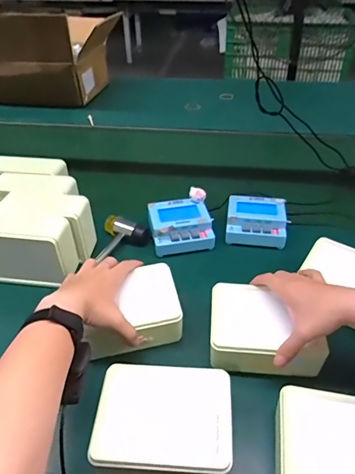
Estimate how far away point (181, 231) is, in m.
0.638
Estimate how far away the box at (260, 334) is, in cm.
49.4
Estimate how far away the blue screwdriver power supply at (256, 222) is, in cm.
67.7
